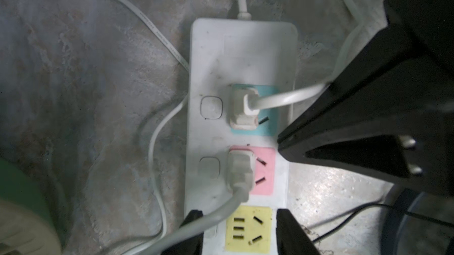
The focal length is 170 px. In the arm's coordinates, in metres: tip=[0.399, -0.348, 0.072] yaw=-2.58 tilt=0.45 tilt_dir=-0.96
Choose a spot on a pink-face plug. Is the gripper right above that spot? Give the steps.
Pink-face plug: at (240, 172)
Where the gripper would land: (241, 179)
Offset right in the image: about 0.000 m
Offset up in the image: about 0.019 m
Image right, in the arm's axes = (cos(yaw), sin(yaw)) = (cos(-2.58), sin(-2.58)) = (-0.846, -0.533)
Image up, in the arm's axes = (-sin(yaw), cos(yaw)) = (0.533, -0.846)
Move = offset right * image right + offset up * image up = 0.000 * (-0.846, -0.533) + 0.019 * (0.533, -0.846) = (0.010, -0.016) m
Target = tip + move = (0.399, -0.348) + (0.010, -0.016) = (0.409, -0.364) m
Length of the move = sqrt(0.010^2 + (-0.016)^2) = 0.019 m
Lined up (within 0.02 m)? 0.019 < 0.02, so yes
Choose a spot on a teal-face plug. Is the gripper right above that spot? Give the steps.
Teal-face plug: at (242, 108)
Where the gripper would land: (241, 179)
Offset right in the image: about 0.002 m
Offset up in the image: about 0.056 m
Image right, in the arm's axes = (cos(yaw), sin(yaw)) = (cos(-2.58), sin(-2.58)) = (-0.846, -0.533)
Image up, in the arm's axes = (-sin(yaw), cos(yaw)) = (0.533, -0.846)
Move = offset right * image right + offset up * image up = 0.002 * (-0.846, -0.533) + 0.056 * (0.533, -0.846) = (0.028, -0.048) m
Target = tip + move = (0.399, -0.348) + (0.028, -0.048) = (0.427, -0.396) m
Length of the move = sqrt(0.028^2 + (-0.048)^2) = 0.056 m
Lined up (within 0.02 m)? 0.056 >= 0.02, so no
